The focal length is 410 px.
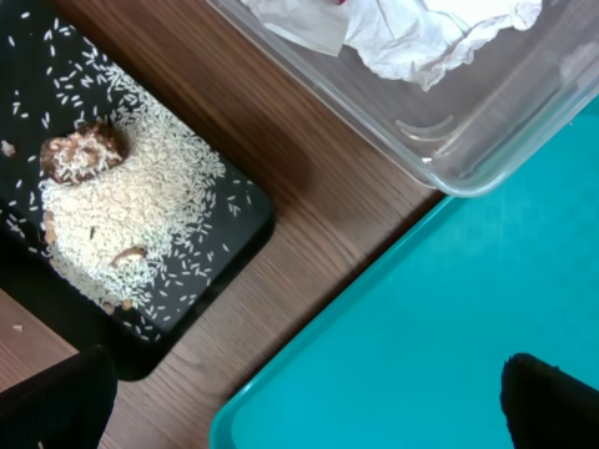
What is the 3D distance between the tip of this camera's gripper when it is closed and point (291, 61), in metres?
0.216

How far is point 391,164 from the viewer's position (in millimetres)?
296

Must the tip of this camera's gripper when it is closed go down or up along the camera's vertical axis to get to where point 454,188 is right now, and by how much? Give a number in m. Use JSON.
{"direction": "up", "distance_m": 0.051}

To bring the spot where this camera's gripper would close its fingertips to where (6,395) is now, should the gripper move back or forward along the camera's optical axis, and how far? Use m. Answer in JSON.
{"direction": "back", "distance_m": 0.026}

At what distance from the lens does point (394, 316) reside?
315mm

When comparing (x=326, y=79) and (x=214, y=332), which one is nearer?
(x=326, y=79)

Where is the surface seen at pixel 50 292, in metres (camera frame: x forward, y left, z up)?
(0.322, 0.196, -0.054)

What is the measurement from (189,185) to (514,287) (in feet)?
0.847

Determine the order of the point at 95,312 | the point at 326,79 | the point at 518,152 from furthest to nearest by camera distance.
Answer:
the point at 95,312 > the point at 326,79 > the point at 518,152

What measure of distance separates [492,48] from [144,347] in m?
0.346

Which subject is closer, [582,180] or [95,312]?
[582,180]

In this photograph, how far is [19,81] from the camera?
31.0cm

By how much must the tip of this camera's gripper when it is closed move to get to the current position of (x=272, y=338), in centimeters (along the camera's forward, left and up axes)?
(23.6, 2.3, -5.9)

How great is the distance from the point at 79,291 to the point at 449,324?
300 mm

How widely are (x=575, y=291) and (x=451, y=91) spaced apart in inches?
6.95

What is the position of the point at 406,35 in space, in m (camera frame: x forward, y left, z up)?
(0.261, -0.070, 0.123)

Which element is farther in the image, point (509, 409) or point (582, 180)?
point (582, 180)

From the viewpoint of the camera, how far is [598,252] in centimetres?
28.9

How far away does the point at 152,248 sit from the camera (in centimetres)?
32.1

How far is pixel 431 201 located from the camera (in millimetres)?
297

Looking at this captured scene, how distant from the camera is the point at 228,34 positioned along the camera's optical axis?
0.953 ft

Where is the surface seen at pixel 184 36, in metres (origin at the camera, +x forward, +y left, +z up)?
(0.294, 0.083, 0.136)

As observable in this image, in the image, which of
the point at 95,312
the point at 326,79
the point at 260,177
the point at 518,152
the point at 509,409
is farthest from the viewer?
the point at 95,312

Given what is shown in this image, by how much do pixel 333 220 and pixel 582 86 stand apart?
176 millimetres

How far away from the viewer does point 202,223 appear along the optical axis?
0.314 meters

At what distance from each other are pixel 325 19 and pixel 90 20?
0.603ft

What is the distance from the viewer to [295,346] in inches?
12.68
